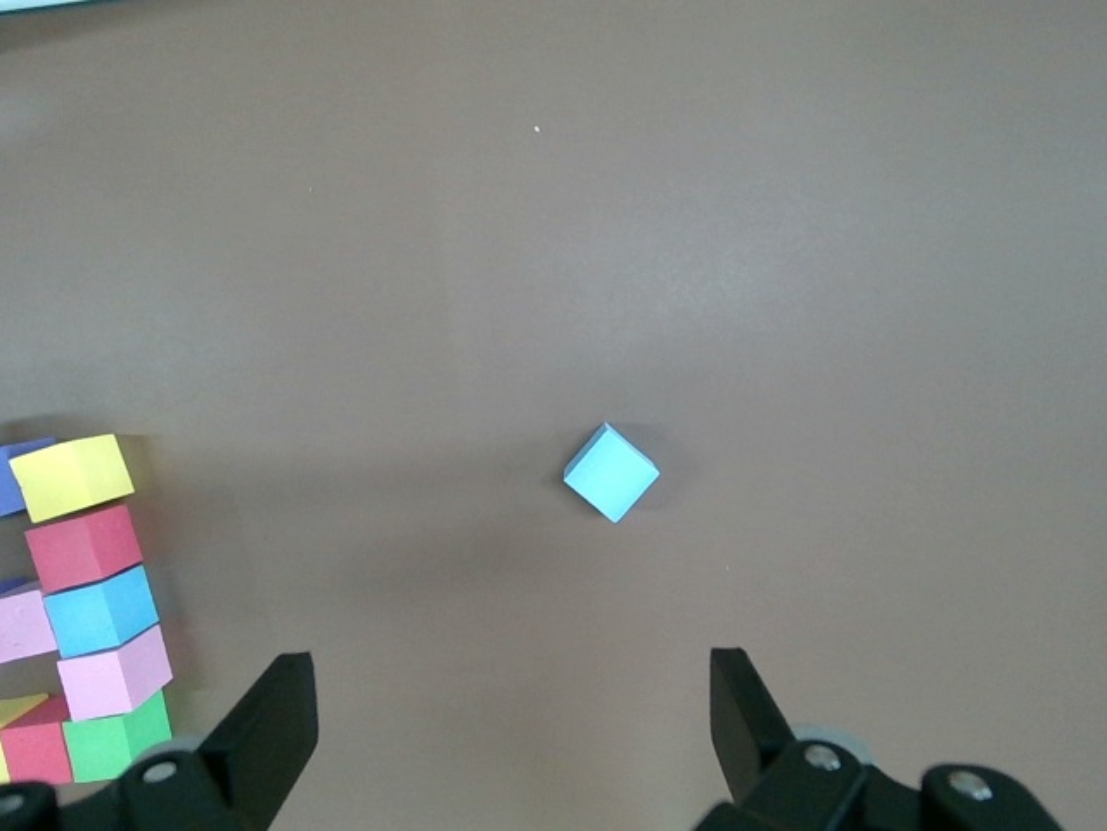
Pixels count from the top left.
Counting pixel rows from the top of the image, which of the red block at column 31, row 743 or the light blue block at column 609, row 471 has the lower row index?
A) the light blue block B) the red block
A
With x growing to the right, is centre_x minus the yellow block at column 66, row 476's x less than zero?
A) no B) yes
A
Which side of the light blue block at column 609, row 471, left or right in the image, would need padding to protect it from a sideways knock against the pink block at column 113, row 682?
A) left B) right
A
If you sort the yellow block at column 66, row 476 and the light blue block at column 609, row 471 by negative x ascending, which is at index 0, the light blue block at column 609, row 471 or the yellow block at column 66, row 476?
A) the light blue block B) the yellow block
A
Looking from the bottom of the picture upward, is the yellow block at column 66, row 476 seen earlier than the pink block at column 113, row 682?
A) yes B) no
B
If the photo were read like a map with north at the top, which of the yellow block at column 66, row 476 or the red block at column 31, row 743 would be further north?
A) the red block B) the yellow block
B
